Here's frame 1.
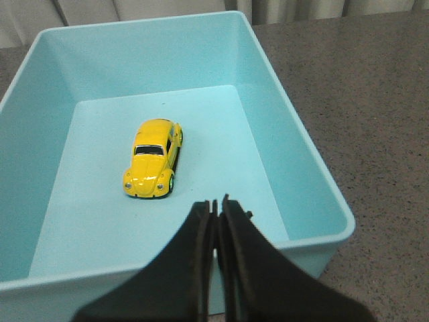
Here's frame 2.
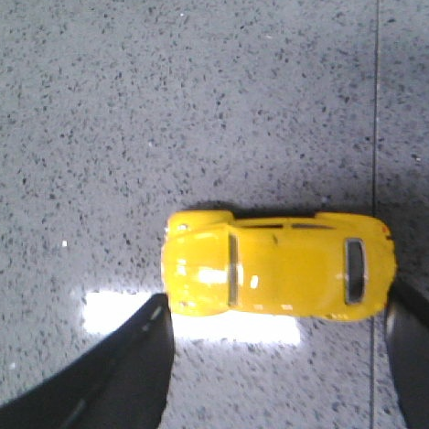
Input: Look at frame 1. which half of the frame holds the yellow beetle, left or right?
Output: left
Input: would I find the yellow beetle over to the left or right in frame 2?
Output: right
